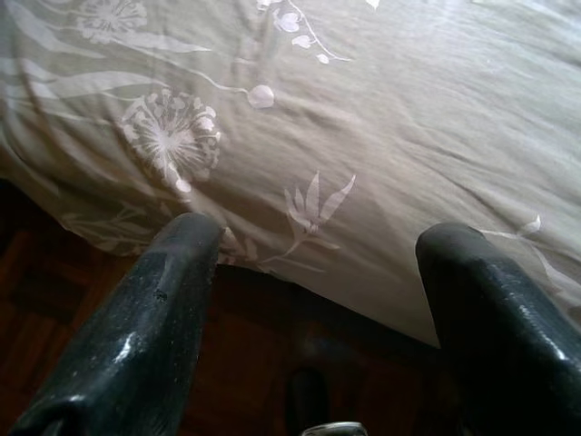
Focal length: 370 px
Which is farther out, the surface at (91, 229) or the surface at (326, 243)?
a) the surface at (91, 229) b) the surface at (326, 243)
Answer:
a
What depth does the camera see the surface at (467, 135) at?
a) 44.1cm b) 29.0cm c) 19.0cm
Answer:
b
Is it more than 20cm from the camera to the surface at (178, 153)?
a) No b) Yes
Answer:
b
